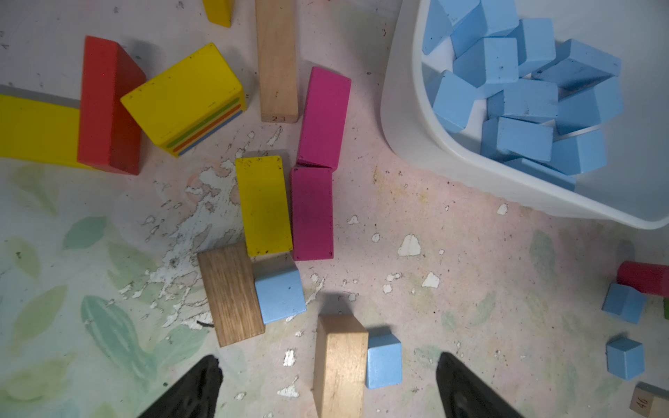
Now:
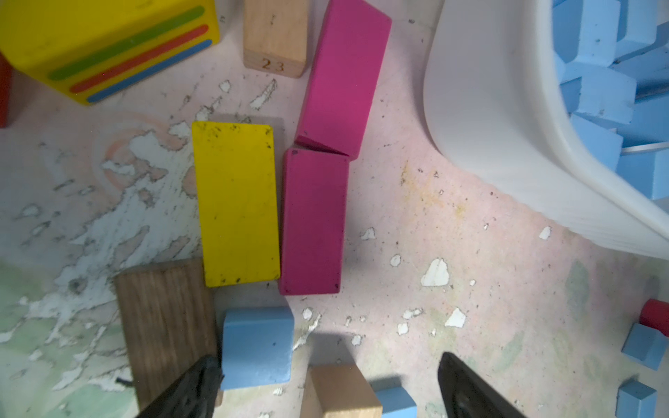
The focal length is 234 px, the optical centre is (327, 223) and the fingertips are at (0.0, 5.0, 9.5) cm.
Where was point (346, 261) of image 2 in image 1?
[338, 239]
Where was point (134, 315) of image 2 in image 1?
[209, 275]
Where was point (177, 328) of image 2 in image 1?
[234, 282]
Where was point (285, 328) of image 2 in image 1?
[295, 279]
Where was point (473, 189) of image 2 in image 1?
[432, 181]
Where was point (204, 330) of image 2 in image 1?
[249, 283]
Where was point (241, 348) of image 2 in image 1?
[270, 293]
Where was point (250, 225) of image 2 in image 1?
[272, 216]
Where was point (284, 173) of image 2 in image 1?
[290, 183]
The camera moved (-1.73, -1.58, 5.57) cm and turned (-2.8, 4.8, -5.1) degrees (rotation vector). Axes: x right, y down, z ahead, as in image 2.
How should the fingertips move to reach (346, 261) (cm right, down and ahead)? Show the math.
Match in image 1: (338, 239)
Lens distortion: small
Corrected for the turn = (338, 239) rotated by (2.8, -4.8, 5.1) degrees = (317, 228)
Shift in y = 228 - 261 = -33 px
Pixels from centre = 228 - 223 = 5 px
Depth = (focal length · move down - pixels from centre · move ahead) / shift = (234 · (-1.58) - 5 · 5.57) / (-33) = (-369.72 - 27.85) / (-33) = -397.57 / (-33) = 12.0 cm
Right of the camera ≈ 1.0 cm
Down from the camera ≈ 1.8 cm
From the fingertips = (right, down, depth) - fingertips = (1.0, 1.8, 12.0) - (0.0, 5.0, 9.5) = (1.0, -3.2, 2.5) cm
Would the fingertips close on that exact spot? no
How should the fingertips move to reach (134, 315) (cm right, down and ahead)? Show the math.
Match in image 1: (209, 275)
Lens distortion: small
Corrected for the turn = (209, 275) rotated by (2.8, -4.8, 5.1) degrees = (181, 253)
Shift in y = 253 - 315 = -62 px
Pixels from centre = 253 - 223 = 30 px
Depth = (focal length · move down - pixels from centre · move ahead) / shift = (234 · (-1.58) - 30 · 5.57) / (-62) = (-369.72 - 167.1) / (-62) = -536.82 / (-62) = 8.7 cm
Right of the camera ≈ -7.1 cm
Down from the camera ≈ 3.2 cm
From the fingertips = (right, down, depth) - fingertips = (-7.1, 3.2, 8.7) - (0.0, 5.0, 9.5) = (-7.1, -1.8, -0.8) cm
Would the fingertips close on that exact spot? no
